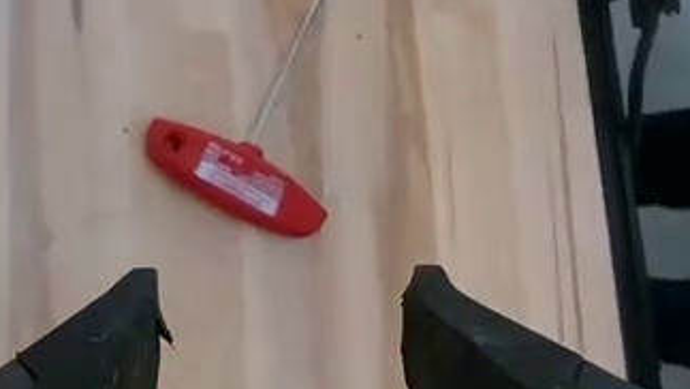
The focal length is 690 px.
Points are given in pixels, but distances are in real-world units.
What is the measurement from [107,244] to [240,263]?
5.2cm

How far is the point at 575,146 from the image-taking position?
1.174ft

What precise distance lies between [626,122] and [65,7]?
0.277 m

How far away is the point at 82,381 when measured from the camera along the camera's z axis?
0.066m

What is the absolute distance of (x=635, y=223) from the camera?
14.35 inches

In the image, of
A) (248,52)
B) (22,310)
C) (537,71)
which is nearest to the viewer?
(22,310)

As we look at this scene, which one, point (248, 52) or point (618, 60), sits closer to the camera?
point (248, 52)

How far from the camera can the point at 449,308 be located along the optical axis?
0.304 ft

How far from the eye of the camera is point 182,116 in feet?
0.870

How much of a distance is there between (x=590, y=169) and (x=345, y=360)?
16.1 centimetres

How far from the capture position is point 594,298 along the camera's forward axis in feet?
1.145

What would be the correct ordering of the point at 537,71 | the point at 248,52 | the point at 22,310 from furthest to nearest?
the point at 537,71 → the point at 248,52 → the point at 22,310

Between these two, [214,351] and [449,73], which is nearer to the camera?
[214,351]

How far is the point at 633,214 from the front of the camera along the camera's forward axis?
1.200 ft

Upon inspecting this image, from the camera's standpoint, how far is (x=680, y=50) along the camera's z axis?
1.653m

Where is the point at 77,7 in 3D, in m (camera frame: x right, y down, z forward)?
(-0.102, -0.072, 0.251)

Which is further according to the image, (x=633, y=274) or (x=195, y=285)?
(x=633, y=274)

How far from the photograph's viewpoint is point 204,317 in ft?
0.846

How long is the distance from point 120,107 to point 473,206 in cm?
16.2

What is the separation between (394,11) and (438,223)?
9.7 centimetres

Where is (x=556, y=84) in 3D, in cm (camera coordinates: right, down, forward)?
(10.0, -5.4, 35.8)

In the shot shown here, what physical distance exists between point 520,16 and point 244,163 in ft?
0.560

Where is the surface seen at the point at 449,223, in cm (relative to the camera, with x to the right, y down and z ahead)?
(4.4, 1.3, 31.6)
